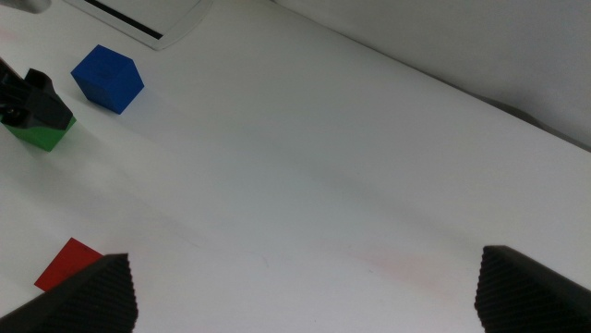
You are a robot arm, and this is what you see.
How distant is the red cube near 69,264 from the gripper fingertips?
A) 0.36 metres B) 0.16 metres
A
